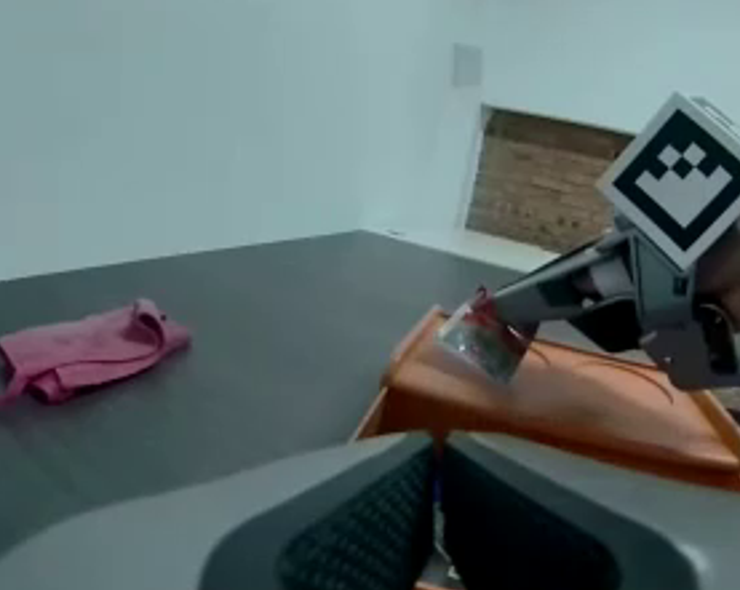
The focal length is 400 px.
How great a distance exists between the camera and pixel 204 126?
58.4 cm

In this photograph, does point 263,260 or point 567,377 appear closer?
point 567,377

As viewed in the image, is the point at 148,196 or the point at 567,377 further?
the point at 148,196

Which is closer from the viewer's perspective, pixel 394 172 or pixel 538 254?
pixel 394 172

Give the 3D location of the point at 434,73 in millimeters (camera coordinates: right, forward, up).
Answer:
(232, 1403, 859)

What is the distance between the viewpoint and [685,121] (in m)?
0.14

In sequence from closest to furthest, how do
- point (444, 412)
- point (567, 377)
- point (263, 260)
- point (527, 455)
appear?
1. point (527, 455)
2. point (444, 412)
3. point (567, 377)
4. point (263, 260)

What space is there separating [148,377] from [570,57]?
1941mm

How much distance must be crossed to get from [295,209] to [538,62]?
1415 millimetres

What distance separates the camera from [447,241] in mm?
1364

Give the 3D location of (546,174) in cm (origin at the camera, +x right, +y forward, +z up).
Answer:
(84.2, 175.8, 57.3)

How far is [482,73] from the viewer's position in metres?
1.57

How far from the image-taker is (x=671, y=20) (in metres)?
1.24

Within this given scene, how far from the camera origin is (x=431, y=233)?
1.51m

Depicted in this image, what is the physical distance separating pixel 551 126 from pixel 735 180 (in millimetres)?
1872

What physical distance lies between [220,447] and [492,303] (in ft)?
0.66

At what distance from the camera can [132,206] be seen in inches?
20.51

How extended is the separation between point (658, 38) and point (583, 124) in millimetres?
545

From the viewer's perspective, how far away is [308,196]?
920 millimetres

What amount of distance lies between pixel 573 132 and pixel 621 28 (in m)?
0.54

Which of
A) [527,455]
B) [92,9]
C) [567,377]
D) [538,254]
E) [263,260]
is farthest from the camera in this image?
[538,254]

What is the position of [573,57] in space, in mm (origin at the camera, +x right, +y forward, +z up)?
(895, 1470, 1065)

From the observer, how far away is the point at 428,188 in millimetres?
1762
